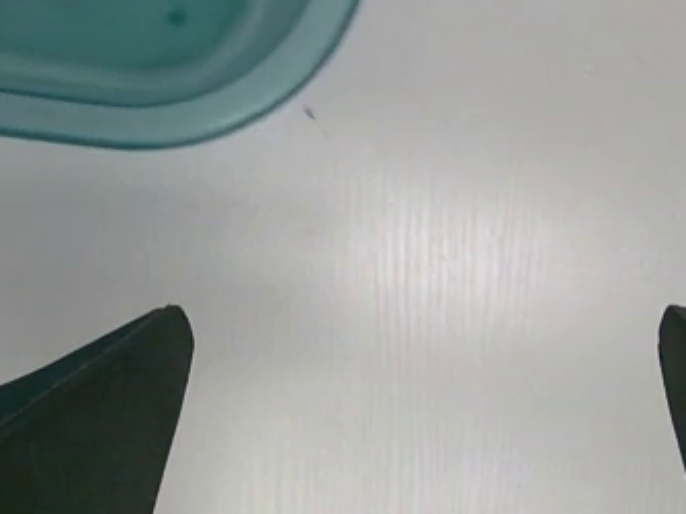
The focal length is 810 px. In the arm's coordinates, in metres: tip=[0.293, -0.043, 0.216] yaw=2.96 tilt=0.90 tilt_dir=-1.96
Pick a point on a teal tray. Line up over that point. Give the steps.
Teal tray: pixel (195, 35)
Where the gripper would land: (307, 265)
Gap right in the image: about -0.047 m
Gap up in the image: about 0.098 m
Image right, in the arm's axes = (cos(yaw), sin(yaw)) = (cos(2.96), sin(2.96)) = (-0.984, 0.181)
Image up, in the arm's axes = (-sin(yaw), cos(yaw)) = (-0.181, -0.984)
Move = gap right * image right + gap up * image up = -0.047 * (-0.984, 0.181) + 0.098 * (-0.181, -0.984) = (0.029, -0.105) m
Goal = tip + move = (0.293, -0.043) + (0.029, -0.105) = (0.322, -0.148) m
Distance to move = sqrt(0.029^2 + (-0.105)^2) = 0.109 m
Lined up to begin with (within 0.02 m)? 0.109 >= 0.02, so no
